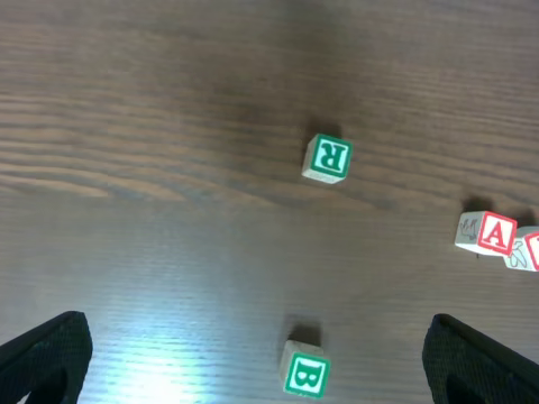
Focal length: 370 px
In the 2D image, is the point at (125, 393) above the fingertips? No.
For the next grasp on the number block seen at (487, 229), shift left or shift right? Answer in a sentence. To bring the tool in line with the number block seen at (487, 229), nudge it right.
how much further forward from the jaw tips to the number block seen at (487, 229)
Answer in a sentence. Looking down the gripper's axis, the fingertips are behind the number block seen at (487, 229) by 18 cm.
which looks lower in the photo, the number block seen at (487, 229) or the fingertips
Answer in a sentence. In the photo, the fingertips appear lower than the number block seen at (487, 229).
